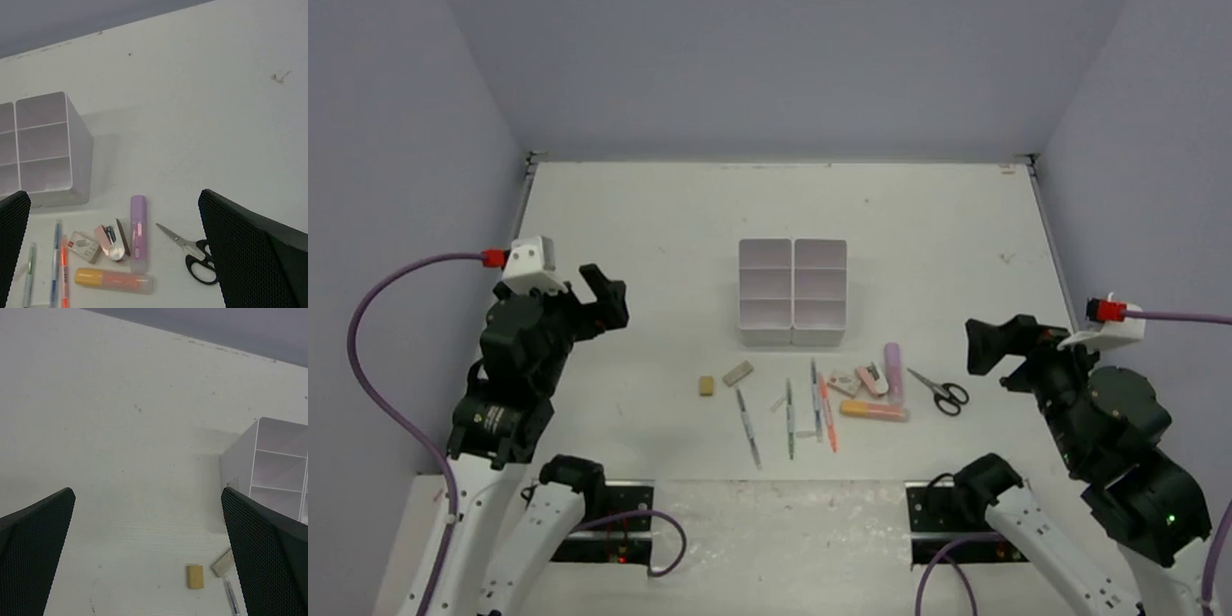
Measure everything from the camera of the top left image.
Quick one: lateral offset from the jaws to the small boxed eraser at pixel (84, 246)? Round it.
left: 5 centimeters
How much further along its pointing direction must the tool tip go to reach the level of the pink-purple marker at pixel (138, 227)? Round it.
12 centimeters
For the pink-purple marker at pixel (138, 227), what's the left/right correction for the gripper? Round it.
right: 3 centimeters
